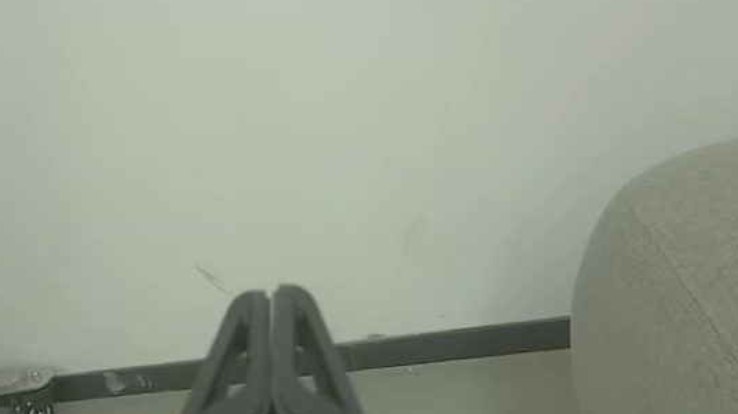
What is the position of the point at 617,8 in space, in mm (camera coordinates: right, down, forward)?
(231, -183, 753)

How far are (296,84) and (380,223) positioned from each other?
195 mm

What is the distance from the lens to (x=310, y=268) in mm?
890

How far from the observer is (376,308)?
916 millimetres

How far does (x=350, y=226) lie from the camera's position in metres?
0.866

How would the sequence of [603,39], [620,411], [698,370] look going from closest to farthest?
[698,370]
[620,411]
[603,39]

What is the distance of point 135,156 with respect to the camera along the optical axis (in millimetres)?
832

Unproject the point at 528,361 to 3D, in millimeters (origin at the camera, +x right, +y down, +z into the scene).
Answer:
(207, 203, 926)

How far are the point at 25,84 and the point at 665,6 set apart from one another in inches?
26.89

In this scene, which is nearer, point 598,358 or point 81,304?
point 598,358

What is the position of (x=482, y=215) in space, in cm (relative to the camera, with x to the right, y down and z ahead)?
(13.0, 1.3, 85.4)

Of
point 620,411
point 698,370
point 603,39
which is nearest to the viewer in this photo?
point 698,370

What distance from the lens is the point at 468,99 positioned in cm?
79.6

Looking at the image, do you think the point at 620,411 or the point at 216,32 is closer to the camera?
the point at 620,411

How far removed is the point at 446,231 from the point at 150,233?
0.376m

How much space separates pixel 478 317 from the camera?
3.007 feet

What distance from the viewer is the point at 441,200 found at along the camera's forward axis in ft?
2.783

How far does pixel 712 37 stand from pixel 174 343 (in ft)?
2.370

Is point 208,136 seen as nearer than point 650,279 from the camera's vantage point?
No

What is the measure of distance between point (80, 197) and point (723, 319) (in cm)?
73.2

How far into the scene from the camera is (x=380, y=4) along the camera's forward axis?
0.756 m

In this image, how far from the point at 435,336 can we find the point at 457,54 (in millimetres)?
359

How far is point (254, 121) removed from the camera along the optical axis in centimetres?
81.0
